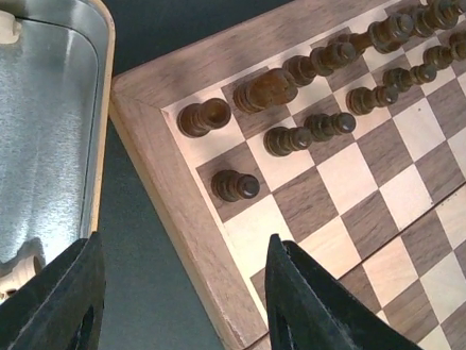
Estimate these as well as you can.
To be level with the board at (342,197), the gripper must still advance 11.4 cm.
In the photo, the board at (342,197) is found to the right of the gripper.
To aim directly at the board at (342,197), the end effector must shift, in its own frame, down.
